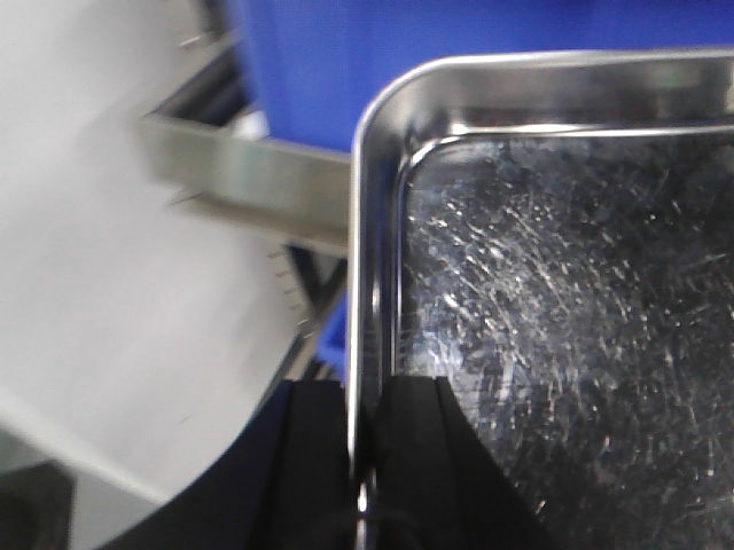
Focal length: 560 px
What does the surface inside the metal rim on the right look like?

It is a dark, shiny surface covered in scratches and scuffs.

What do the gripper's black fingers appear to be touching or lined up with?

the metal rim of the tray

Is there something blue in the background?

Yes, there is something blue in the background.

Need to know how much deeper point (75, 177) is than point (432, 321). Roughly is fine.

approximately 47 cm

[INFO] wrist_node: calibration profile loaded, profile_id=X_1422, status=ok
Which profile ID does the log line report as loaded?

X_1422

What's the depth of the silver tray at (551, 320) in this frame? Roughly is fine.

approximately 15 cm

